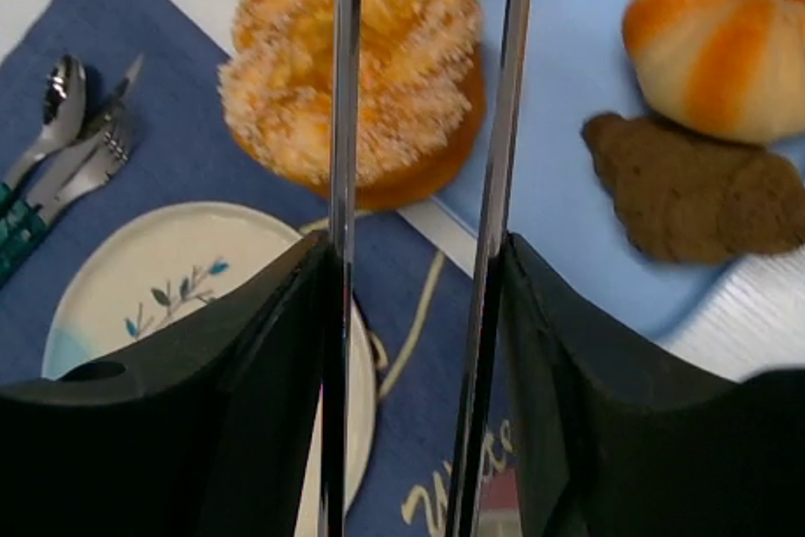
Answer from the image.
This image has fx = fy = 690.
Query: Relative position in the image: is the plate seen at (178,257) right or left of the bread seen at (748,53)?
Result: left
Query: Consider the dark brown pastry. Is the plate seen at (178,257) to its right or its left in the image?
Result: left
Query: Quick one: is the bread farther from the lens than the plate seen at (178,257), or closer?
Result: closer
Query: Down or up: in the picture, where is the bread compared with the dark brown pastry?
Result: up
Query: vertically in the picture, does the bread go down or up to reach the plate seen at (178,257)?
Result: down
